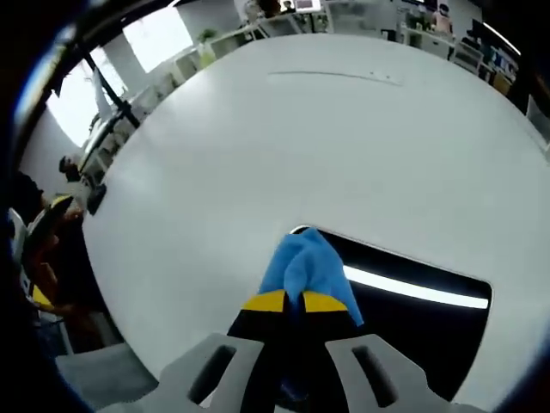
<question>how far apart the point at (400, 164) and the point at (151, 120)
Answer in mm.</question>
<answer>649</answer>
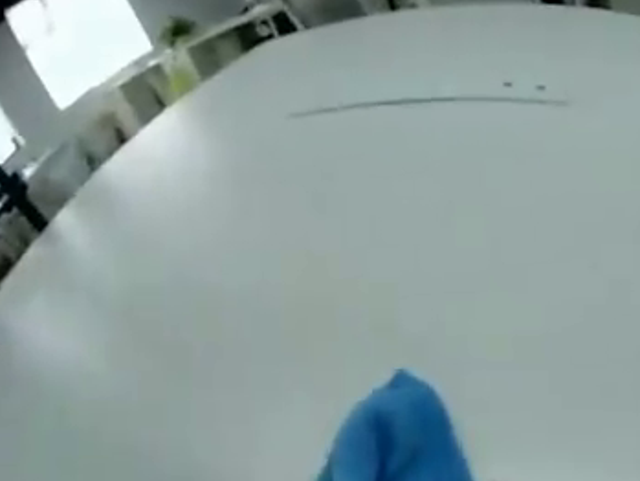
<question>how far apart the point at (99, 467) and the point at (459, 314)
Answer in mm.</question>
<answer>216</answer>
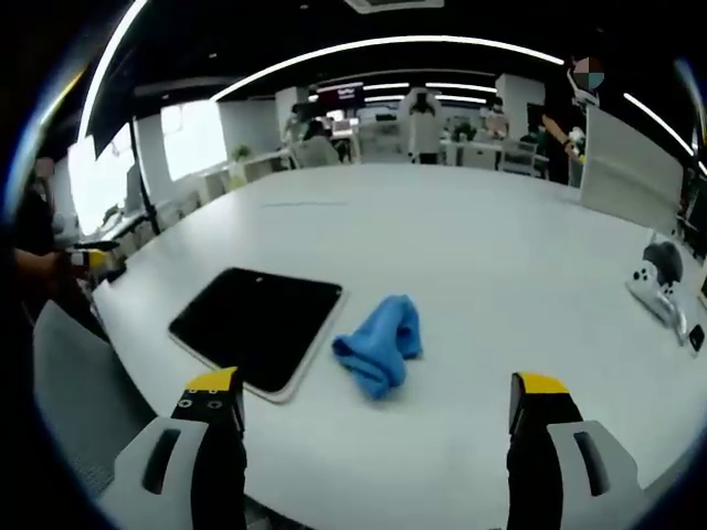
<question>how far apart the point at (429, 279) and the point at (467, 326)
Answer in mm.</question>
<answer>89</answer>
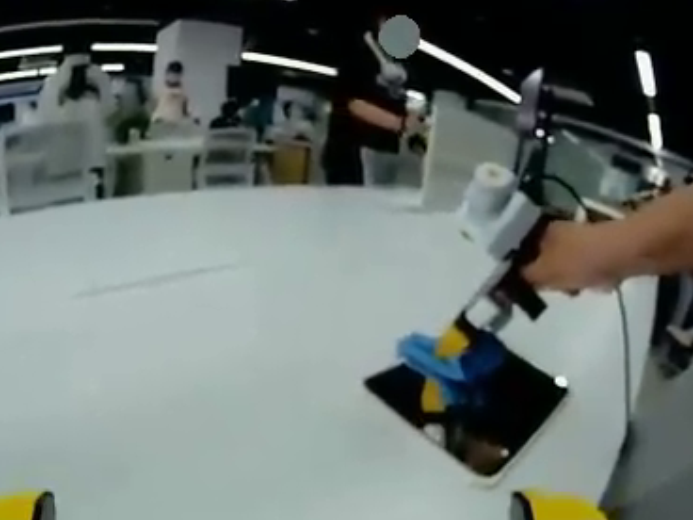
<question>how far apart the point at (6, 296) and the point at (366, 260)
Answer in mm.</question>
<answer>609</answer>
